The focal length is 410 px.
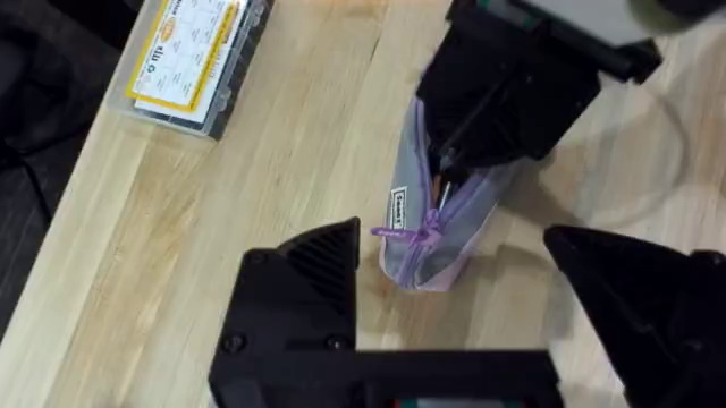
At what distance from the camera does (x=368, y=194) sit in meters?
0.419

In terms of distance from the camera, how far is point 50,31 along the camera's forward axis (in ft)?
5.327

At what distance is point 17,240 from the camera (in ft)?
4.815

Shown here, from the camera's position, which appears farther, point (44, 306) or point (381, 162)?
point (44, 306)

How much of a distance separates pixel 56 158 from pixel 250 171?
4.628ft

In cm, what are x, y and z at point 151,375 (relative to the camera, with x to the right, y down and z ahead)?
(-21.6, 17.4, 42.9)

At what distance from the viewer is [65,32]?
1.606 meters

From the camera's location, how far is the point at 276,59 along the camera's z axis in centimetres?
47.4

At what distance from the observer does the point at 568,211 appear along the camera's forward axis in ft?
1.239

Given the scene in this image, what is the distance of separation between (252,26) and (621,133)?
394mm

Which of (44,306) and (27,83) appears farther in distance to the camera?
(27,83)

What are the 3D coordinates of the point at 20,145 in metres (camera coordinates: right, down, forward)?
(-1.266, -0.234, 1.545)

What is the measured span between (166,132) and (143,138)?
0.030m

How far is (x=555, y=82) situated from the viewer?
21.2cm

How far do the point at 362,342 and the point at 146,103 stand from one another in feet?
1.127

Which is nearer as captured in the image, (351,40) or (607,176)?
(607,176)

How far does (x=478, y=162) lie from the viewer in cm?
26.7

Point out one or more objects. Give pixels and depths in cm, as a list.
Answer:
- yellow label [187,58]: 45.3 cm
